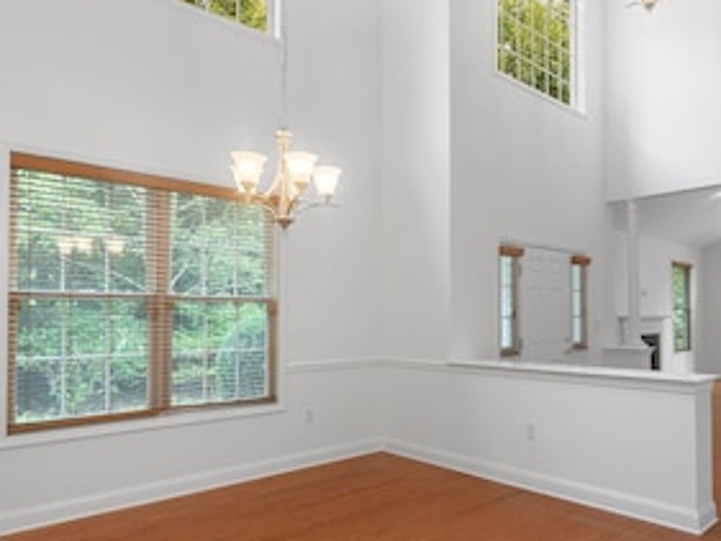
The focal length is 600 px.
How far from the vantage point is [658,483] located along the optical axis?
317 cm

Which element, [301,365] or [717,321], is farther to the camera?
[717,321]

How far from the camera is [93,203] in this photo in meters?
4.20

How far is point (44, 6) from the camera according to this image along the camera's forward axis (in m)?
4.11

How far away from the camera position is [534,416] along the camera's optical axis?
401 centimetres

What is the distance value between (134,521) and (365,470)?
5.33ft

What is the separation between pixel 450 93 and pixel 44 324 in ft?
10.8

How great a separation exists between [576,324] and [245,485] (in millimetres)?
3687

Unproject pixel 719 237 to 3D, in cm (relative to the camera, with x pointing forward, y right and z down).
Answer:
(945, 628, -58)

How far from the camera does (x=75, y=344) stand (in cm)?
411

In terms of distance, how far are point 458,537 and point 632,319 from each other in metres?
4.20

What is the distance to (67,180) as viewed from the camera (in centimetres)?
412

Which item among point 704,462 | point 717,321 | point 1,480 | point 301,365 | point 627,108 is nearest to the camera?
point 704,462

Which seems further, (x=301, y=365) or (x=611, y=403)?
(x=301, y=365)

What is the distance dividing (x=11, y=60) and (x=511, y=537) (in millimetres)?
3906

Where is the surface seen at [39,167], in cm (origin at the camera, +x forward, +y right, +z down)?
(401, -178, -57)

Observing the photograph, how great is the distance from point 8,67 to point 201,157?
1.12m

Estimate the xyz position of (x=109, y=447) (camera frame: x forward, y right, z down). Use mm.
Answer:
(4086, -1489, 1130)

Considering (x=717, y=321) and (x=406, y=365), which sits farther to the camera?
(x=717, y=321)

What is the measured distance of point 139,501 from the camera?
4.13 m

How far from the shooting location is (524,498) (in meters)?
3.78

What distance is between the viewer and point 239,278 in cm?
474

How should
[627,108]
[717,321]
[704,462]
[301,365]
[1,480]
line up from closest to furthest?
[704,462] < [1,480] < [301,365] < [627,108] < [717,321]
